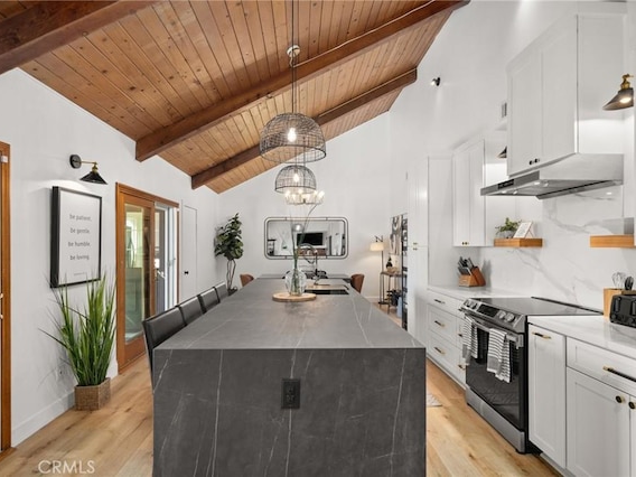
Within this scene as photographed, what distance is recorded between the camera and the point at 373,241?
889 centimetres

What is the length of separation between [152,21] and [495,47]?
321 cm

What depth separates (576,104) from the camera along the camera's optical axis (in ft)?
7.77

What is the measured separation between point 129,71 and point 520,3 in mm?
3387

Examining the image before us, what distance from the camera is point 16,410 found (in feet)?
8.51

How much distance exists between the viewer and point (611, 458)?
185 cm

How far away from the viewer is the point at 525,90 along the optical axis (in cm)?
287

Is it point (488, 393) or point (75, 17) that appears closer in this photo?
point (75, 17)

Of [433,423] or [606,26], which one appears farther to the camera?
[433,423]

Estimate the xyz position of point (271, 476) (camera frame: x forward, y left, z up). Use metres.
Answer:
(1.63, 0.19, -0.96)

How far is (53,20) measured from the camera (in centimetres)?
221

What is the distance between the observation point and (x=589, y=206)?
2.82 metres

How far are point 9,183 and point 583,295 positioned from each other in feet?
12.8

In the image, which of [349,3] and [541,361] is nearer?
[541,361]

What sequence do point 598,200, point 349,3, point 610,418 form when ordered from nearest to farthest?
point 610,418 < point 598,200 < point 349,3

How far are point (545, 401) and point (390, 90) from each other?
18.3ft

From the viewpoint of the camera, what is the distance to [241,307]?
2667mm

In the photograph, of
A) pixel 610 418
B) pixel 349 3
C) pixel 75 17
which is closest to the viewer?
pixel 610 418

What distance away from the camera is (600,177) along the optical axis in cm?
245

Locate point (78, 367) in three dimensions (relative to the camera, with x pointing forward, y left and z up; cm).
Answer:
(316, 187, -101)

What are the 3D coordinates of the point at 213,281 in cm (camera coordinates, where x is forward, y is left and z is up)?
(821, 212, -87)

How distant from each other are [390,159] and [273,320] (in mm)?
7188

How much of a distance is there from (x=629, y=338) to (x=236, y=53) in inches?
133
